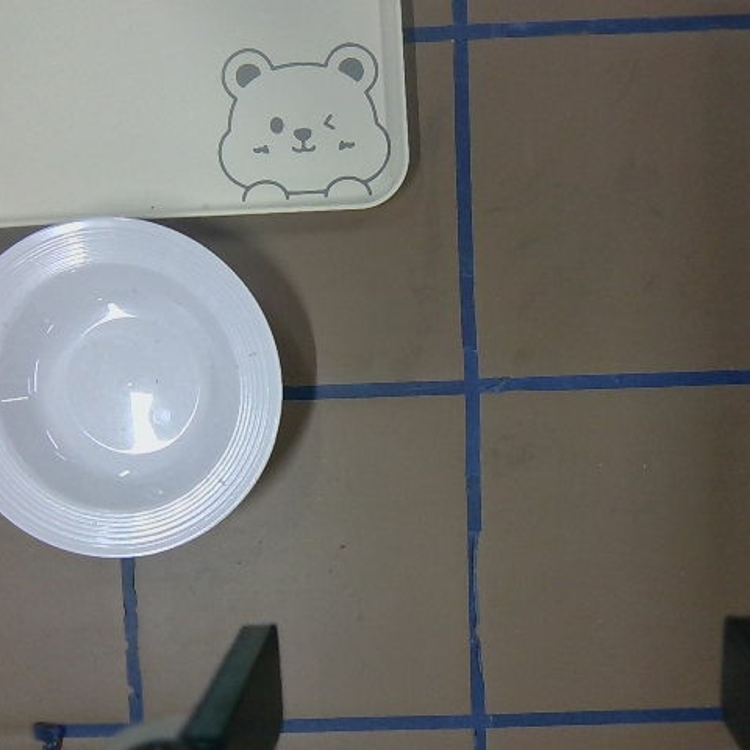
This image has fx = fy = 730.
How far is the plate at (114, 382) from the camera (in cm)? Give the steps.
True size ≈ 22.1 cm
Edges: (112, 219), (112, 555)
Size in pixels = 555 - 219 = 336 px
Distance from the camera = focal length · true size / size in pixels = 730 · 22.1 / 336 = 48.0 cm
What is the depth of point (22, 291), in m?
0.474
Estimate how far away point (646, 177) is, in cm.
49.3
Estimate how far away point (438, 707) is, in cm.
51.7
